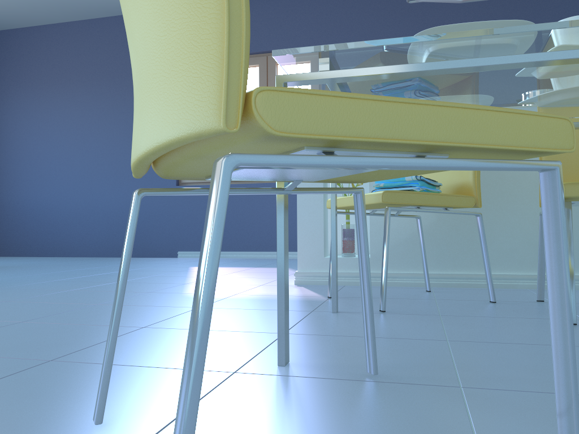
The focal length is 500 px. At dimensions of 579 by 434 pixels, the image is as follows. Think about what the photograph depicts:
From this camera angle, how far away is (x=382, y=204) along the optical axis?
162 centimetres

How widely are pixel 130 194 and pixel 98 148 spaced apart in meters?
0.62

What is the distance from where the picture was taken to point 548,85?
1.13 metres

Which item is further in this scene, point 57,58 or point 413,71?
point 57,58

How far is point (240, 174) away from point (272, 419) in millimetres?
333

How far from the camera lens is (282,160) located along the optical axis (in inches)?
15.6

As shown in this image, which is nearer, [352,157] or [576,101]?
[352,157]

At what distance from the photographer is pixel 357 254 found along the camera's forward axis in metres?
2.64

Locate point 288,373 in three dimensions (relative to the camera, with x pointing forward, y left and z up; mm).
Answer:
(895, 2, -280)

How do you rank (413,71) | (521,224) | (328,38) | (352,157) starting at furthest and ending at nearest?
(328,38)
(521,224)
(413,71)
(352,157)

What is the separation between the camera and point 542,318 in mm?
1431

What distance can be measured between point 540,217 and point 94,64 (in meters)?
4.83

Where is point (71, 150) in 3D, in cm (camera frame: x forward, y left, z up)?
(528, 230, 71)

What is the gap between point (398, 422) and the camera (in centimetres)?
66

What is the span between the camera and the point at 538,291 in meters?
1.75

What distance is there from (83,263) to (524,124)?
4231 millimetres

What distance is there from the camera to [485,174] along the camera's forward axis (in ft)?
7.23

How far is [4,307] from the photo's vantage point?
1717mm

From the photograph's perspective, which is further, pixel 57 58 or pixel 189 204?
pixel 57 58

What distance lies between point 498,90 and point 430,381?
70 cm

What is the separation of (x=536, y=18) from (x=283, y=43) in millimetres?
2198

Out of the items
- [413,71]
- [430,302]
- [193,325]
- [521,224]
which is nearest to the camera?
[193,325]

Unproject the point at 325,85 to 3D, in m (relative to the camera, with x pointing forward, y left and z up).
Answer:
(1.11, -0.08, 0.29)
